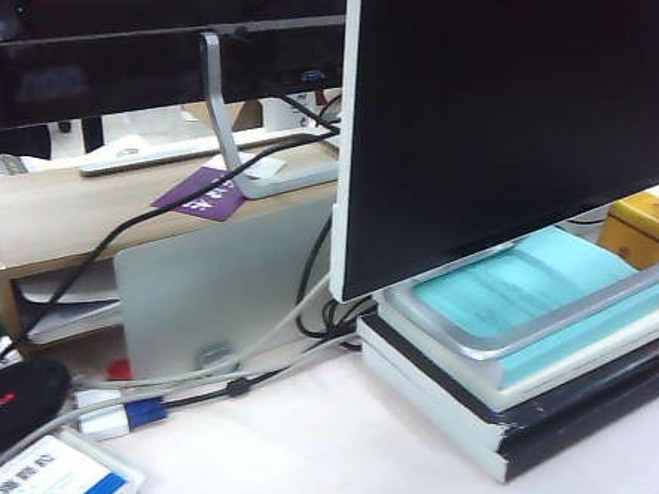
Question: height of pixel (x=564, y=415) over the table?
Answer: 3.4 centimeters.

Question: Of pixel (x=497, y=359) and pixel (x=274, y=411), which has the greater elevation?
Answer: Pixel (x=497, y=359).

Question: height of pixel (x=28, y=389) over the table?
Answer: 4.2 centimeters.

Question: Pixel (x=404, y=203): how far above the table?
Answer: 24.6 centimeters.

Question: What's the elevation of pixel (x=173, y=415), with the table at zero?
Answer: 0.0 centimeters.

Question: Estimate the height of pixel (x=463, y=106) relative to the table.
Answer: 30.9 centimeters.

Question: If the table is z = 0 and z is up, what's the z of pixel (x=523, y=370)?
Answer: 8.0 centimeters.

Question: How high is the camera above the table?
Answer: 45.7 centimeters.

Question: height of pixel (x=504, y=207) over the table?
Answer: 21.6 centimeters.

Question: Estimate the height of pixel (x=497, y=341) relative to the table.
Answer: 10.3 centimeters.

